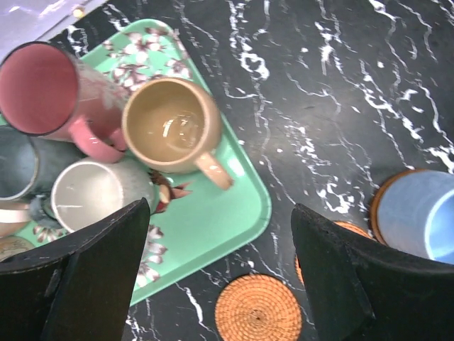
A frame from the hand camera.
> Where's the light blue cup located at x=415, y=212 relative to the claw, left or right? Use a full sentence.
To center on the light blue cup located at x=415, y=212, the arm must translate right.
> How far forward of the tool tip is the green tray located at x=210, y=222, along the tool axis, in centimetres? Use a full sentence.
Projected onto the approach axis, the distance from the fingertips to the green tray located at x=210, y=222 comes to 9.8 cm.
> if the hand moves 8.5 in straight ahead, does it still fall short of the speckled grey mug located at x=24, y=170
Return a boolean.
false
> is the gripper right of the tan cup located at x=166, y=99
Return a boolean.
true
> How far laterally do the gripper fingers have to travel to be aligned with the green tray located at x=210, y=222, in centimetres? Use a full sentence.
Laterally, the green tray located at x=210, y=222 lies away from the gripper tips by 1.3 cm to the left.
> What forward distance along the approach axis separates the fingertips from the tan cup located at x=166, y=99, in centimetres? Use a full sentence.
Moving straight along its axis, the tool tip reaches the level of the tan cup located at x=166, y=99 after 17.6 cm.
